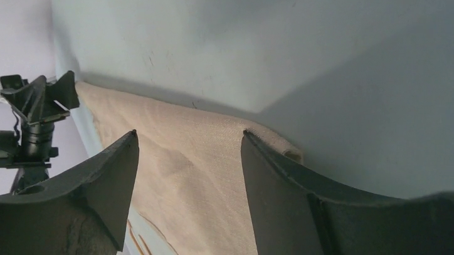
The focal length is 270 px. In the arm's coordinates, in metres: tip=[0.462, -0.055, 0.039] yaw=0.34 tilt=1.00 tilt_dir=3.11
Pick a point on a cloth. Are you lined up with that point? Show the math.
Cloth: pixel (189, 200)
Where the gripper would land, going straight down: (220, 122)
Gap right in the picture ≈ -0.035 m
Gap up in the picture ≈ -0.112 m
Picture right, in the arm's axes = (cos(yaw), sin(yaw)) = (cos(0.34), sin(0.34)) = (0.943, 0.333)
Picture up, in the arm's axes = (-sin(yaw), cos(yaw)) = (-0.333, 0.943)
Move = gap right × picture right + gap up × picture up = -0.035 × (0.943, 0.333) + (-0.112) × (-0.333, 0.943) = (0.004, -0.117) m
Goal = tip + move = (0.462, -0.055) + (0.004, -0.117) = (0.466, -0.172) m
Distance to move = √(0.004² + (-0.117)²) = 0.117 m
Lined up (within 0.02 m)? 0.117 ≥ 0.02, so no
